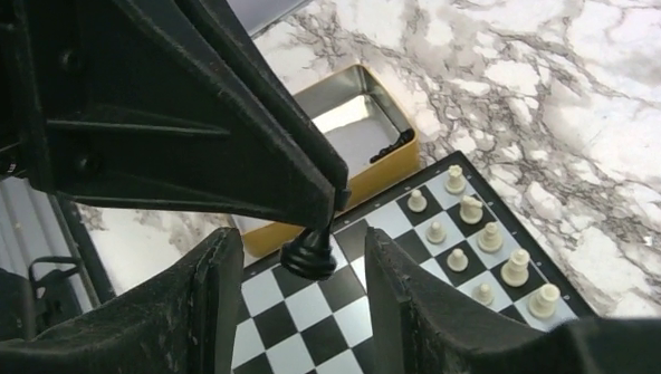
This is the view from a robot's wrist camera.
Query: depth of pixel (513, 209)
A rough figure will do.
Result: Looks like 17in.
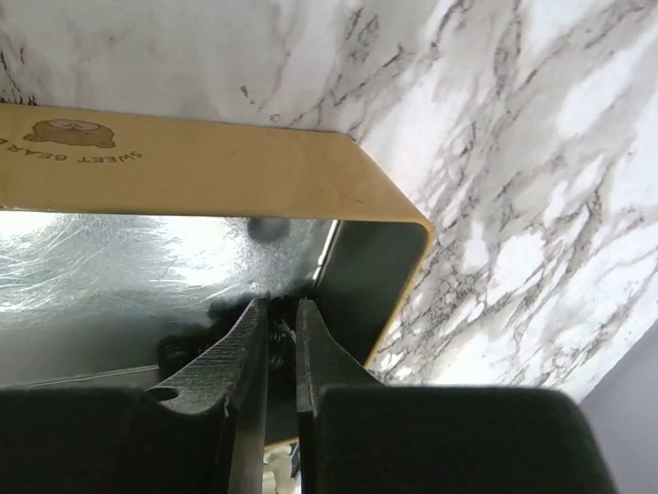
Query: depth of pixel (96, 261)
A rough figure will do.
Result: Looks like 6in.
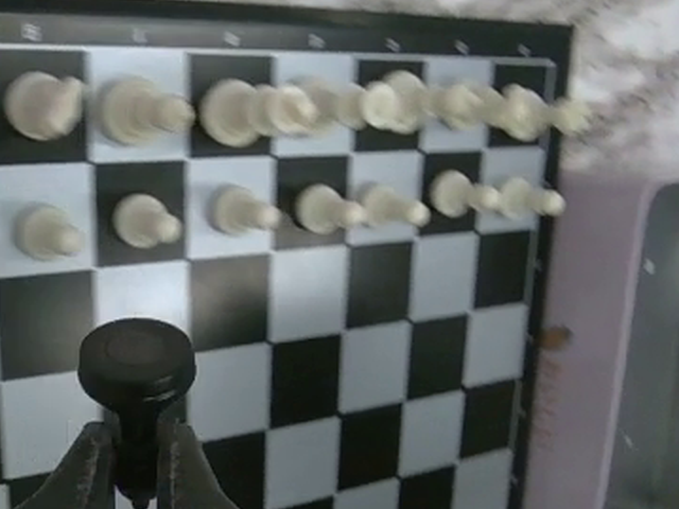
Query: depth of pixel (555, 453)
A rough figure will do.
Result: Looks like 15in.
